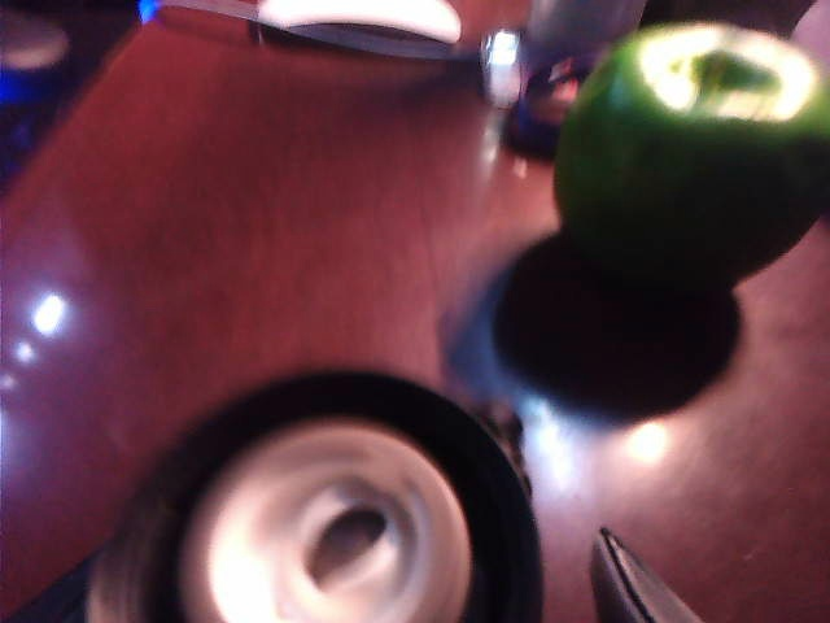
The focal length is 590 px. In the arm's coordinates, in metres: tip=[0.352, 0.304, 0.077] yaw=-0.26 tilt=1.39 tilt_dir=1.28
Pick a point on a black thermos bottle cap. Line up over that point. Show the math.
Black thermos bottle cap: pixel (326, 521)
Spot straight below the gripper: (367, 539)
Error right in the picture ≈ -0.007 m
Error up in the picture ≈ -0.001 m
Picture right, in the arm's axes = (cos(yaw), sin(yaw)) = (cos(-0.26), sin(-0.26)) = (0.966, -0.257)
Picture up, in the arm's axes = (-sin(yaw), cos(yaw)) = (0.257, 0.966)
Move = error right × picture right + error up × picture up = -0.007 × (0.966, -0.257) + (-0.001) × (0.257, 0.966) = (-0.007, 0.001) m
Goal = tip + move = (0.352, 0.304) + (-0.007, 0.001) = (0.345, 0.305) m
Length of the move = √((-0.007)² + 0.001²) = 0.007 m
Lined up to begin with (within 0.02 m)? 0.007 < 0.02, so yes
